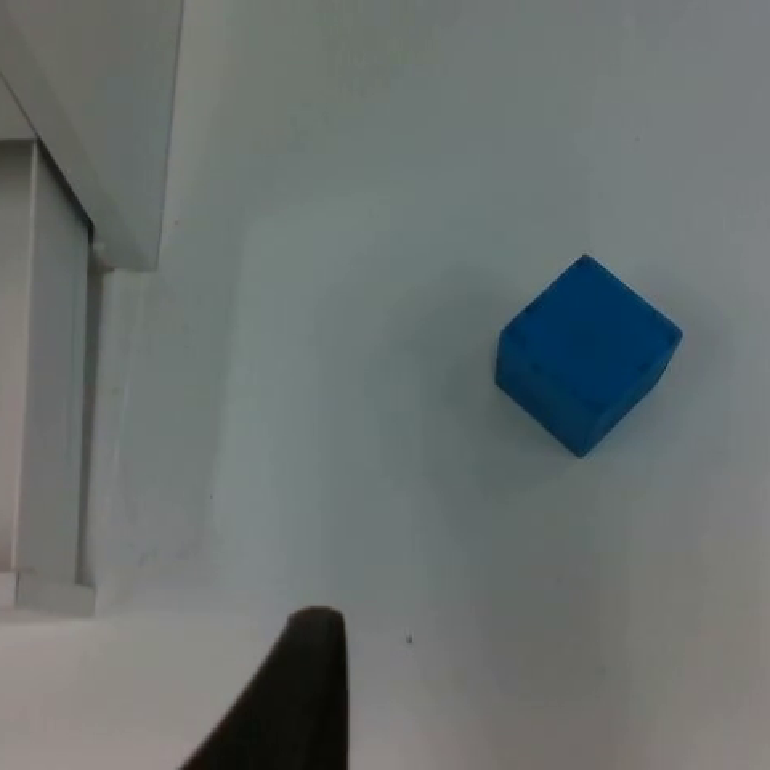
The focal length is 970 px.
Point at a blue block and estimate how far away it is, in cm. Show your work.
Pixel: (579, 356)
Endpoints: (528, 411), (637, 296)
Size in pixels = √((637 - 528)² + (411 - 296)²) = 158 px
Physical size ≈ 6.3 cm
Depth = focal length · physical size / size in pixels = 970 · 6.3 / 158 = 38.7 cm
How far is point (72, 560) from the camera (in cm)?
38.4
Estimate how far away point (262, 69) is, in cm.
47.6
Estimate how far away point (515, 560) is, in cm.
38.0
